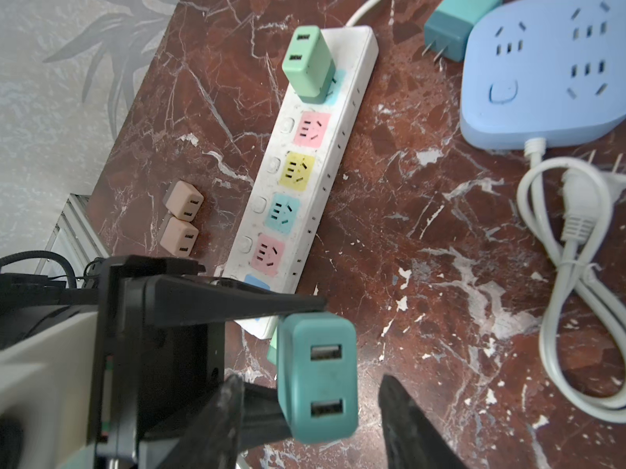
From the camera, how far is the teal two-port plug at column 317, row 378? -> Depth: 9.8 centimeters.
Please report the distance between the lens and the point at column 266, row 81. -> The point at column 266, row 81 sits about 34.9 centimeters away.
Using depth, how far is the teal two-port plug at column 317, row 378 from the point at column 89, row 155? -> About 70.8 centimeters.
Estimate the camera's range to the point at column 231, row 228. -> 33.5 centimeters.
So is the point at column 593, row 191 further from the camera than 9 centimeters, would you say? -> yep
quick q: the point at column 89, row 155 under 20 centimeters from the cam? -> nope
